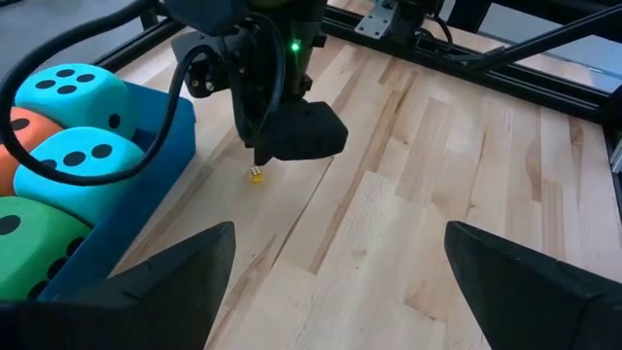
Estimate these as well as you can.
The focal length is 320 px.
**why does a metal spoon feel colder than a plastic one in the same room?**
metal conducts heat away from your hand faster than plastic does.

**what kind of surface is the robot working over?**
it's a light wooden tabletop made of joined strips.

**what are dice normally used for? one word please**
games

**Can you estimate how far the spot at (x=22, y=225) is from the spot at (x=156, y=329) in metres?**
They're about 0.252 meters apart.

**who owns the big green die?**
can't tell from the photo

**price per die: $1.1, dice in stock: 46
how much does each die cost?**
$1.1

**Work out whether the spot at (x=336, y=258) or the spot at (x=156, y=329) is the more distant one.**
My answer is the spot at (x=336, y=258).

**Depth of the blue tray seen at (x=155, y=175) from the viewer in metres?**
It's roughly 0.318 meters from the lens.

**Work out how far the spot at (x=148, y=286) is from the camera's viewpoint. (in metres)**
0.063 meters.

